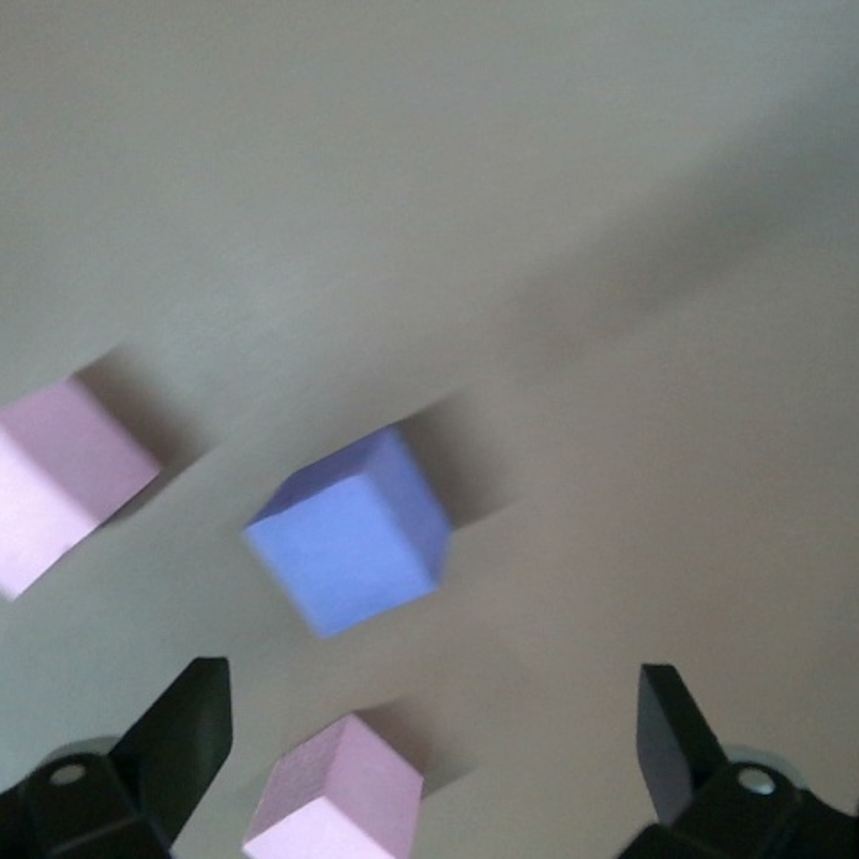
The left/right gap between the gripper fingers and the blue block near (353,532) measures 4.2 centimeters to the left.
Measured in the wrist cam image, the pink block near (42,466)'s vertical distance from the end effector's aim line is 3.9 centimeters up.
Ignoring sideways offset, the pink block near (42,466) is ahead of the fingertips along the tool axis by 13.0 centimeters.
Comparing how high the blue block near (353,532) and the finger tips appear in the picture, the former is higher.
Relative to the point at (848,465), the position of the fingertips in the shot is lower.
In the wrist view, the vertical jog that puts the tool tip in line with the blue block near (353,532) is 1.2 centimeters up.
